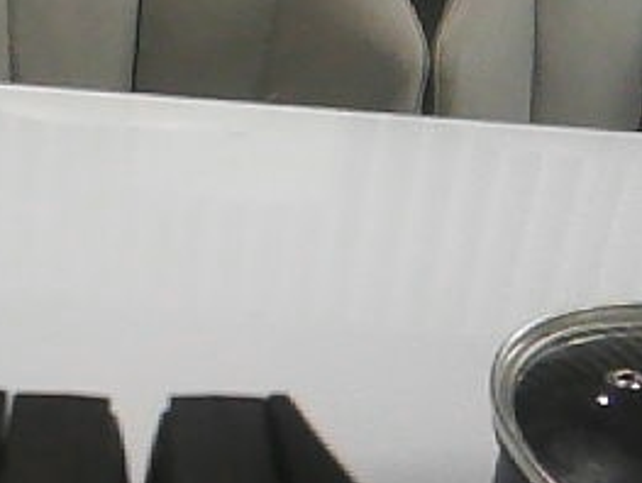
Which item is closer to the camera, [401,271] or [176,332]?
[176,332]

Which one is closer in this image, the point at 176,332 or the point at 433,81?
the point at 176,332

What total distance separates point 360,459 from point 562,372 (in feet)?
0.363

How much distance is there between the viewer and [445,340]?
578 millimetres

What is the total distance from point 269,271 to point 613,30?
0.690 meters

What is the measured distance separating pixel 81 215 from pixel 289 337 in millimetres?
157

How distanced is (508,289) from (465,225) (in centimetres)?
8.1

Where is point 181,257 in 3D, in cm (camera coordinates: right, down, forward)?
(-7.1, 0.8, 61.9)

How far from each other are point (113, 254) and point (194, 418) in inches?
19.97

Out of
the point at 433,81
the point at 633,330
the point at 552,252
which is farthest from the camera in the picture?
the point at 433,81

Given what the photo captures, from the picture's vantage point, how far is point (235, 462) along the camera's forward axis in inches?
4.14

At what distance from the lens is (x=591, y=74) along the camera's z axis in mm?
1198

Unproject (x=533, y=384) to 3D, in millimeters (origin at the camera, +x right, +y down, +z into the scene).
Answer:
(62, 43, 378)

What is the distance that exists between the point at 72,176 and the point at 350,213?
0.165 meters

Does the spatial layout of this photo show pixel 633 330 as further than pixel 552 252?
No

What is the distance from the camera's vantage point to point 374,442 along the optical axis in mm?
486

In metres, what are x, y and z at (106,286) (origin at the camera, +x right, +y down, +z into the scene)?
(-0.104, 0.022, 0.577)

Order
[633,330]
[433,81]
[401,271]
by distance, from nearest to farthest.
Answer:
[633,330]
[401,271]
[433,81]

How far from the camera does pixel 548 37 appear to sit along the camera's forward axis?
117.2 cm

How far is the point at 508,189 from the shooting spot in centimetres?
78.4

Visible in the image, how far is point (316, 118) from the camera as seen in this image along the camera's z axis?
0.865 m

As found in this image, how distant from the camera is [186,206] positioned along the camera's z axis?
2.242ft

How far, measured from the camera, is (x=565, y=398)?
377 mm
